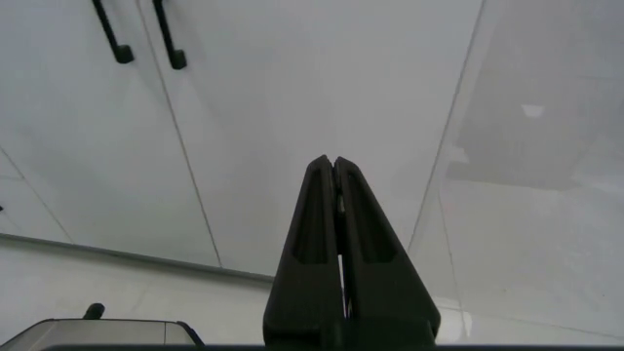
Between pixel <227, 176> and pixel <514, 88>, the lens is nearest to pixel <514, 88>.
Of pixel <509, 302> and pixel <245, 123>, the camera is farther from pixel <509, 302>.
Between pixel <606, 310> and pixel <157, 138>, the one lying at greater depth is pixel <606, 310>.
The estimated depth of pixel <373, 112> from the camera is 42 centimeters.
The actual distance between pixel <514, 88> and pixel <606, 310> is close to 61 centimeters.
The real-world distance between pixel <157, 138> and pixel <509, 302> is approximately 77 centimeters.
